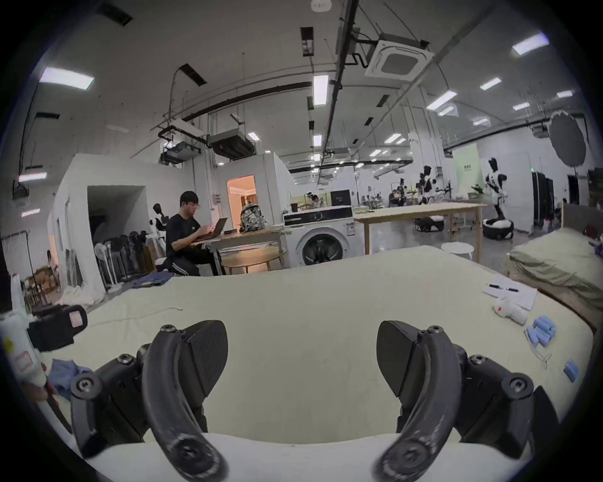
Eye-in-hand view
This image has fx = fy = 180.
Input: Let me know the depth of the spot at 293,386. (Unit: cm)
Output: 27.8 cm
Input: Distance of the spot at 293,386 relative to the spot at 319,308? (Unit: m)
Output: 0.290 m
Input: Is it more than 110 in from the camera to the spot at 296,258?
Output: no
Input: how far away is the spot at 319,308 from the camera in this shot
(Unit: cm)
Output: 55.0 cm
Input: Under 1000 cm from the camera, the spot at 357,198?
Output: yes
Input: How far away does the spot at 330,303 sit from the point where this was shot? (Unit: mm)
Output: 572 mm
